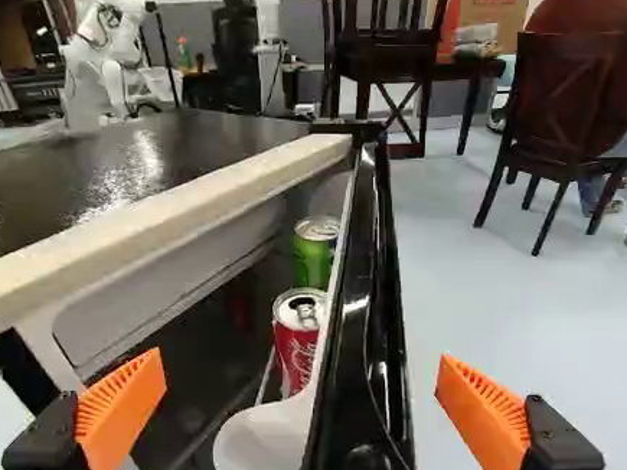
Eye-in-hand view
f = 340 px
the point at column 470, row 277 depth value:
154.3 cm
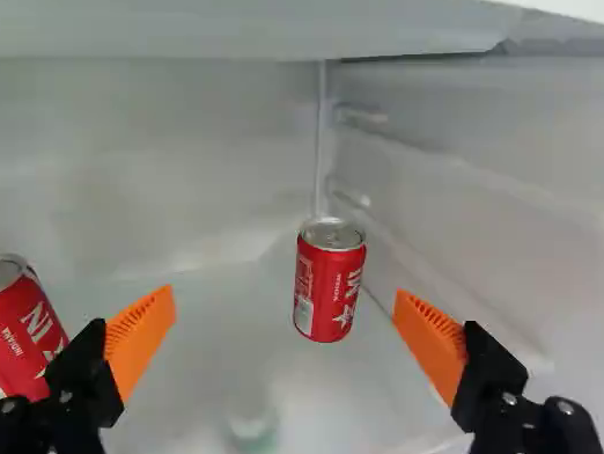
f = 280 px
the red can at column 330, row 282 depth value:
21.9 cm
